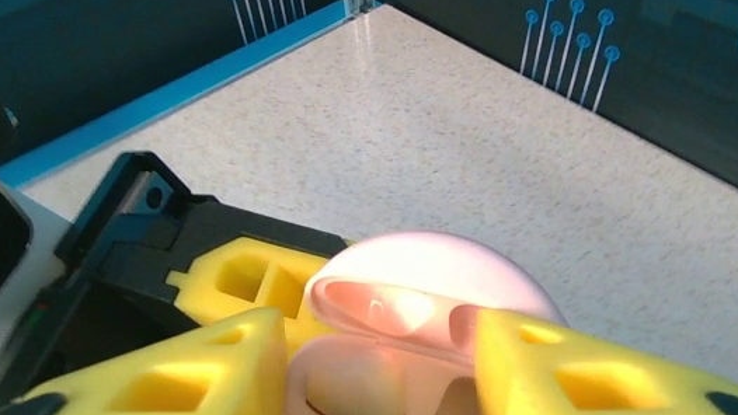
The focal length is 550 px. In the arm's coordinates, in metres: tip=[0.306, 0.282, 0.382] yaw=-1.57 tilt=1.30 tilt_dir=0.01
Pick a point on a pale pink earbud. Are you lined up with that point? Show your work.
Pale pink earbud: pixel (350, 400)
Where the gripper would land if lowered straight down: (381, 355)
Offset right in the picture: about -0.005 m
Offset up in the picture: about -0.007 m
Picture right, in the arm's axes = (cos(yaw), sin(yaw)) = (cos(-1.57), sin(-1.57)) = (0.001, -1.000)
Picture up, in the arm's axes = (-sin(yaw), cos(yaw)) = (1.000, 0.001)
Move = offset right * picture right + offset up * picture up = -0.005 * (0.001, -1.000) + (-0.007) * (1.000, 0.001) = (-0.007, 0.005) m
Target = tip + move = (0.306, 0.282) + (-0.007, 0.005) = (0.299, 0.287) m
Distance to move = sqrt((-0.007)^2 + 0.005^2) = 0.009 m
Lined up (within 0.02 m)? 0.009 < 0.02, so yes
